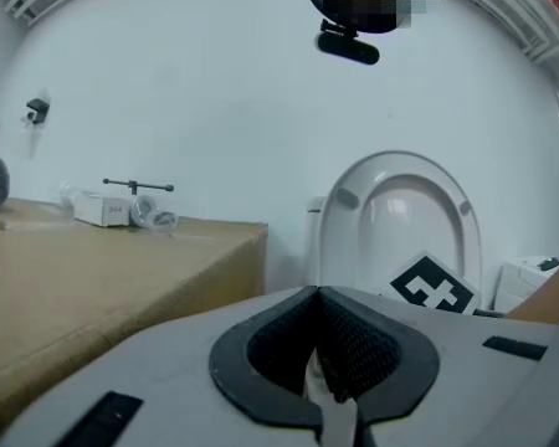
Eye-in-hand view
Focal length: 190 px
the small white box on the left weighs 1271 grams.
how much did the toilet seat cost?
can't tell from the photo
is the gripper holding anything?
nothing that i can see
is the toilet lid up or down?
it's up, leaning back near the wall.
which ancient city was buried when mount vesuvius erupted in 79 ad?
pompeii was buried, along with nearby herculaneum.
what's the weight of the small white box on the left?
it weighs 1271 grams.
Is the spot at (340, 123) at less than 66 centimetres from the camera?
Yes.
